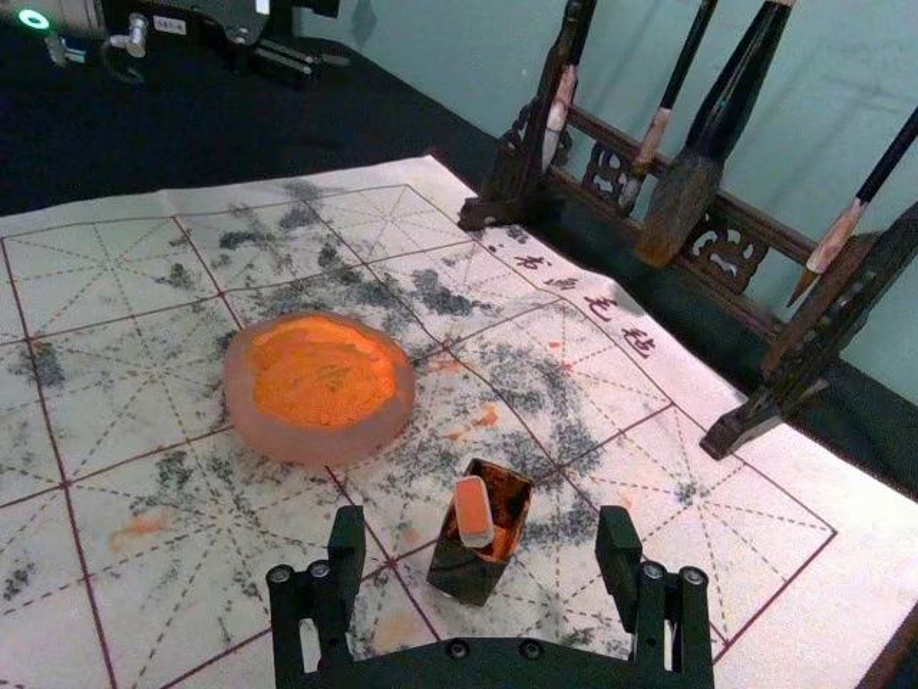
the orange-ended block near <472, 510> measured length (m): 0.024
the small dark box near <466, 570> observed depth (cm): 20.5
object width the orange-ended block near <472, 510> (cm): 1.2
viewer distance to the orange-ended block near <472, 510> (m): 0.180
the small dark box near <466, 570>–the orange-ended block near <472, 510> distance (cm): 3.8
